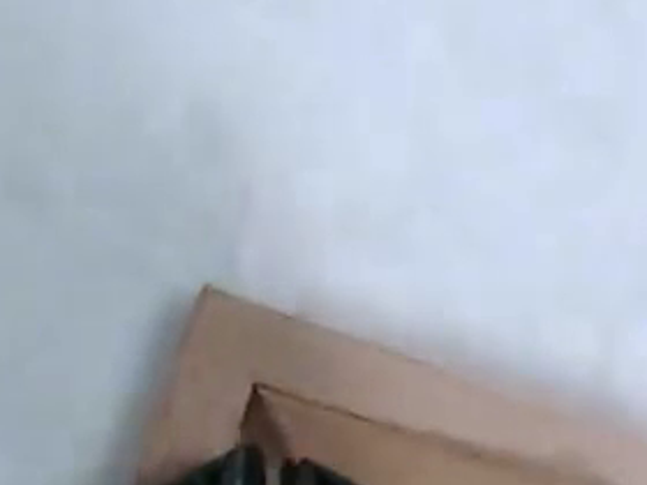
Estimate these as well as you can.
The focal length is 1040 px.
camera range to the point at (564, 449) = 0.126 meters
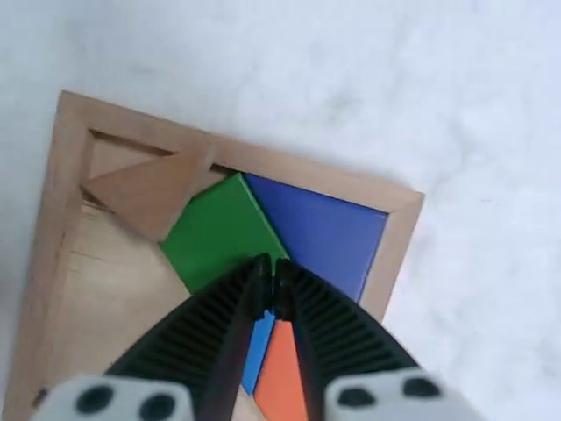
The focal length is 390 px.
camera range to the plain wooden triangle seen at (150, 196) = 0.128 meters
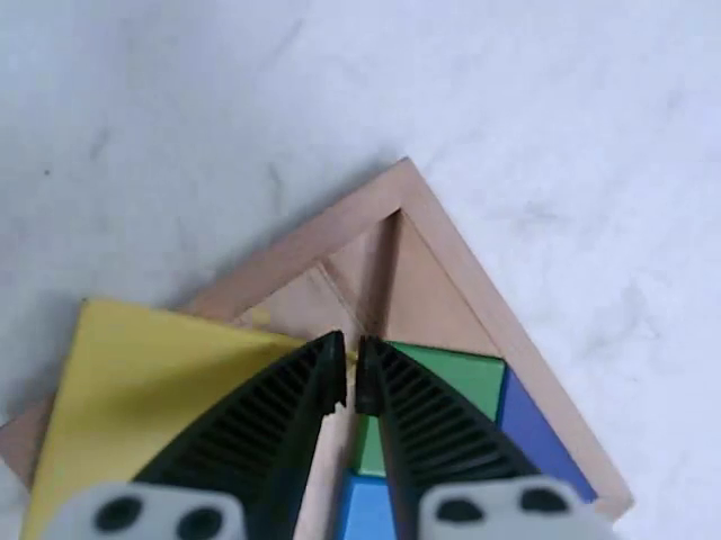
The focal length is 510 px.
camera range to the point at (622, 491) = 0.145 meters
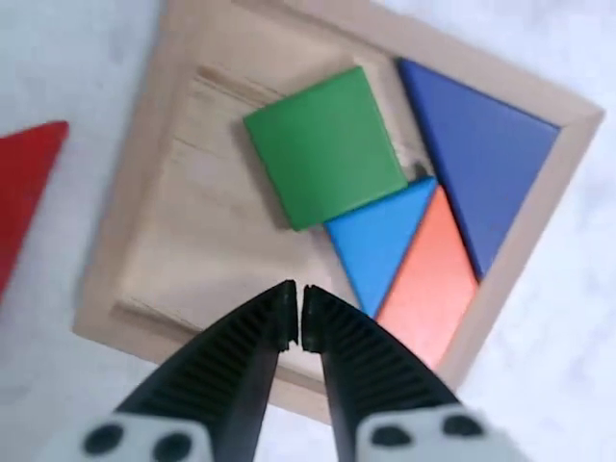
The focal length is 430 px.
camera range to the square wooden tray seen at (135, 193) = 0.127 meters
